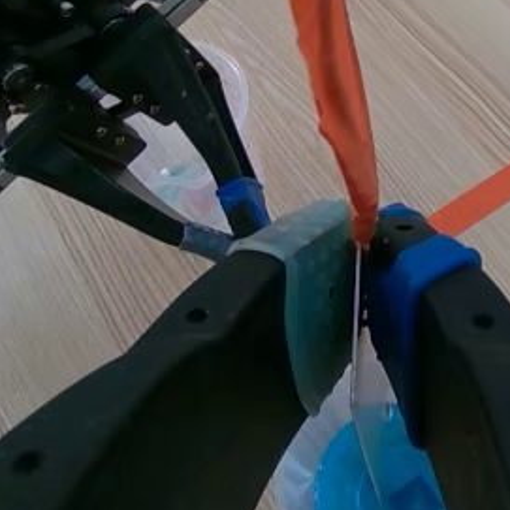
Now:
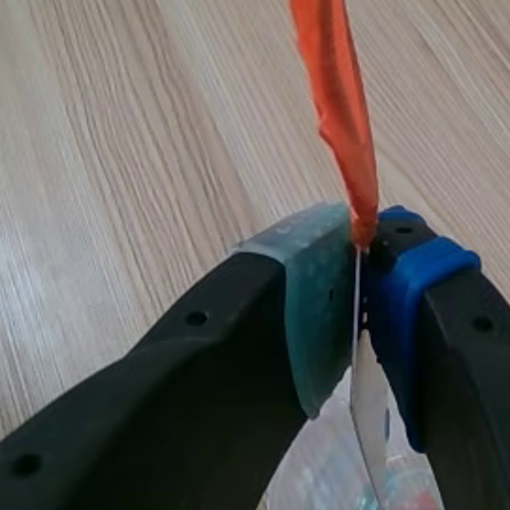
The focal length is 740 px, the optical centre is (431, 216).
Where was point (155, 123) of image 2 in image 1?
out of view
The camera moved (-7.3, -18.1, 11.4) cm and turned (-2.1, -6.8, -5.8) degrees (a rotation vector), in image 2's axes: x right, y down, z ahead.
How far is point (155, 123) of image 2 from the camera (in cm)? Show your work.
Same point in image 1: out of view, so can't triangulate
Estimated depth: about 46.5 cm
